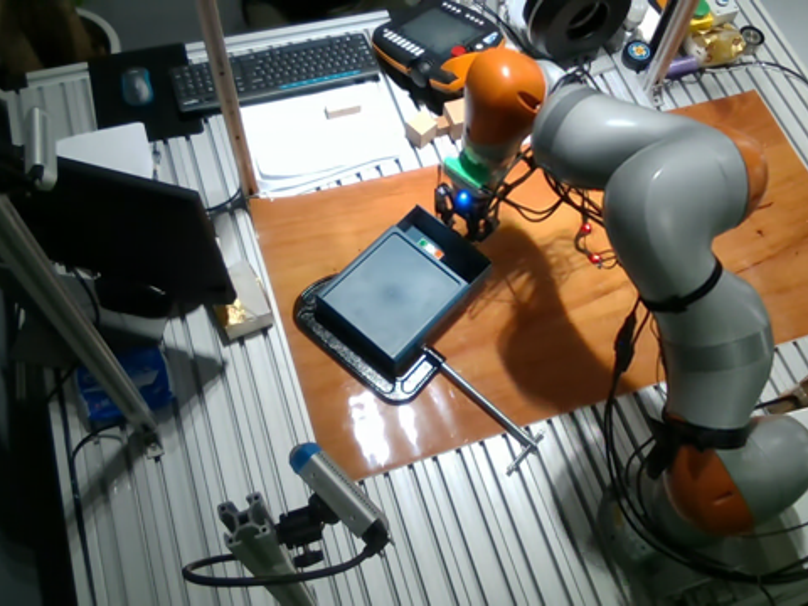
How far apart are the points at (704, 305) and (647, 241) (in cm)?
10.9
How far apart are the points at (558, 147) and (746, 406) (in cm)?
41.4
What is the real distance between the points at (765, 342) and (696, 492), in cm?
20.5
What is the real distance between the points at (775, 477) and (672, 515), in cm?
13.6
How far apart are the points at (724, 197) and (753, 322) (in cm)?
15.8
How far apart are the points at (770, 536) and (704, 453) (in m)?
0.149
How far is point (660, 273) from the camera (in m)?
0.895
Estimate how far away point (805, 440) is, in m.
1.008
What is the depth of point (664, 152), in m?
0.897
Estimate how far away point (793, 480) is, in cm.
97.0
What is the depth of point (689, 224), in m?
0.871
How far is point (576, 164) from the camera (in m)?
1.021
